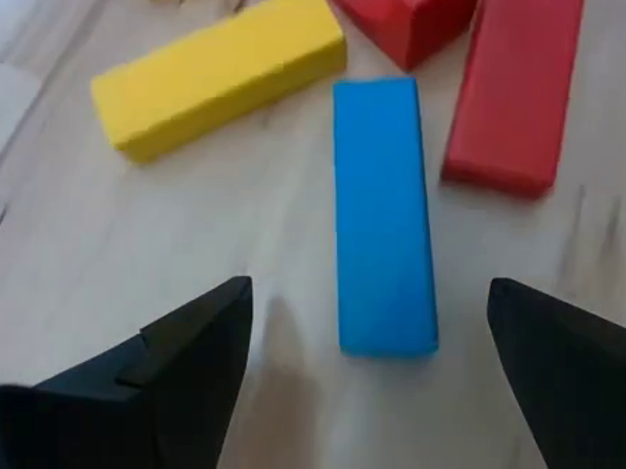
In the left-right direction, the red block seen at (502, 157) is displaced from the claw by 35 millimeters to the right.
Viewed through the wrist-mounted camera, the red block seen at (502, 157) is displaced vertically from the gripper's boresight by 30 millimeters up.
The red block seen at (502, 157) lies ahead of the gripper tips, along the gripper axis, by 23 millimeters.
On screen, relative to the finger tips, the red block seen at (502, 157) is higher.
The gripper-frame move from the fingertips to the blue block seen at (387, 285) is 3 millimeters to the right, 2 millimeters up and 4 millimeters forward.
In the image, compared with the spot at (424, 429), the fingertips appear higher.
